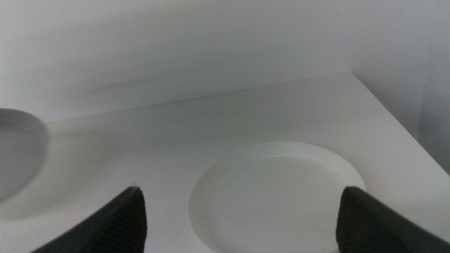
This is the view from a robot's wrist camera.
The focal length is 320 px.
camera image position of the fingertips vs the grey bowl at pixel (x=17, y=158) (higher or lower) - lower
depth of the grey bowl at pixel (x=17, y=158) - 441 millimeters
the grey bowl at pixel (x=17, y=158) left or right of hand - left
